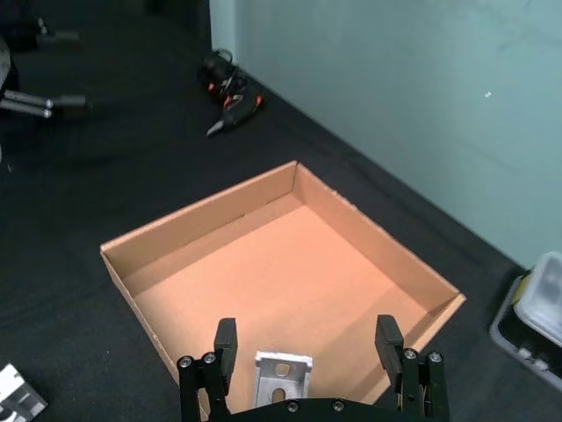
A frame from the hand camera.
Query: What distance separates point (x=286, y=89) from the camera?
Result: 94.0 cm.
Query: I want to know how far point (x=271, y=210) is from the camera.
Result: 36.1 cm.
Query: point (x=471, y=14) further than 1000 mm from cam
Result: No.
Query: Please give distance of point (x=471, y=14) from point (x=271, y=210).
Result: 46.7 cm.
